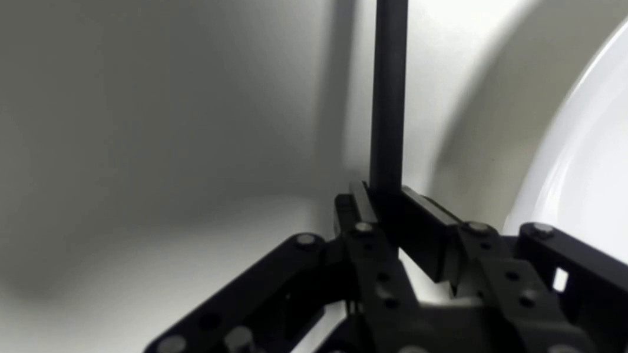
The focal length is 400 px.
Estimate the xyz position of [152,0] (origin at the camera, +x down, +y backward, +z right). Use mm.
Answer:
(-65, -145, -59)

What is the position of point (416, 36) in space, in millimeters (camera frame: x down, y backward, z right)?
(-56, -161, 41)

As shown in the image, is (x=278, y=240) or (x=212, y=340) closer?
(x=212, y=340)

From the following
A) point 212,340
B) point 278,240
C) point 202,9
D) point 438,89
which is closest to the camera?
point 212,340

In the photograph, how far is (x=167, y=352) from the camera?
0.265ft

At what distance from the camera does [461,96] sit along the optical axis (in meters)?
0.17

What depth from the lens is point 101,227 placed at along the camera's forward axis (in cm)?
17.8

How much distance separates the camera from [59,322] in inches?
7.65

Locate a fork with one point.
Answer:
(389,87)

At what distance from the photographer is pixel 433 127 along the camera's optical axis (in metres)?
0.18

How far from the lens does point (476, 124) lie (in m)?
0.18

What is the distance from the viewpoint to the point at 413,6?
156 mm

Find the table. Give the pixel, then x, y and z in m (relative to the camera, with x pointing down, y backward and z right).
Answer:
(40, 327), at (0.073, -0.194, -0.131)

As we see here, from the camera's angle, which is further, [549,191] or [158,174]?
[549,191]

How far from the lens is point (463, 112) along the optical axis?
0.17 m

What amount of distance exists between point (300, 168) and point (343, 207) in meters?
0.04

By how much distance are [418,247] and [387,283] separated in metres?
0.06

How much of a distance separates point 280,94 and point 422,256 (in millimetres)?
83

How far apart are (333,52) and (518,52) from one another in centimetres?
7.8
